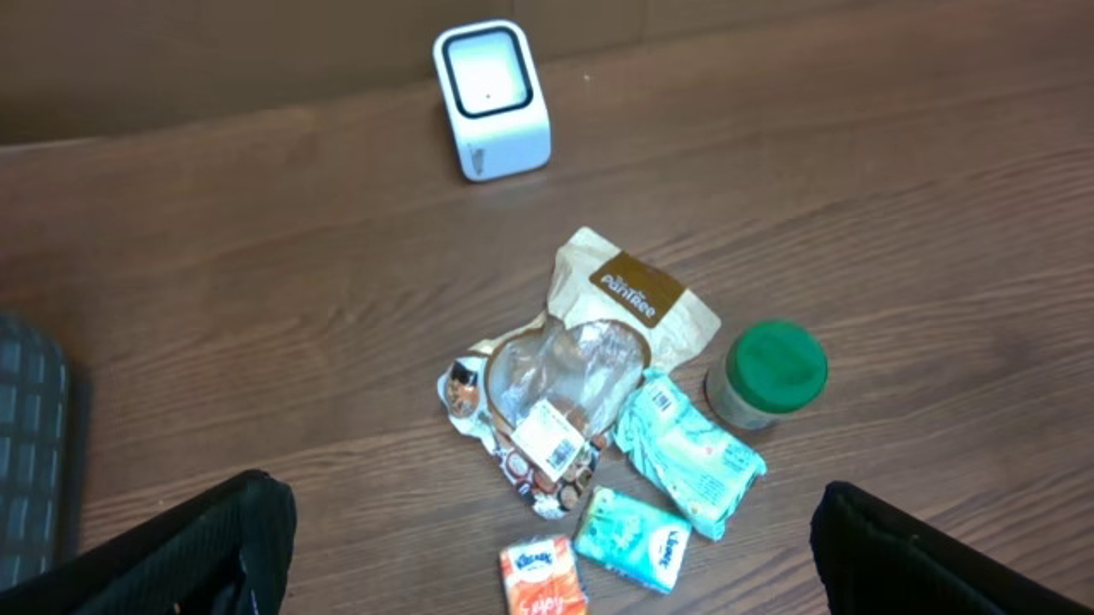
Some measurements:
If a scanner bar swept this photo starting at its right side, which would it pass over sooner, the white barcode scanner or the teal packet at (686, 453)?
Answer:
the teal packet
Sweeping upward from the bottom border of the picture, would the white barcode scanner be reached before the green-lidded jar?
Answer:
no
If the green-lidded jar were moved slightly leftward in the frame, would it get farther from the white barcode scanner in the image?
Answer:
no
Using clock directions with 12 straight ahead, is the green-lidded jar nearer 9 o'clock or 3 o'clock for someone behind the camera facing the same way?
Answer:
3 o'clock
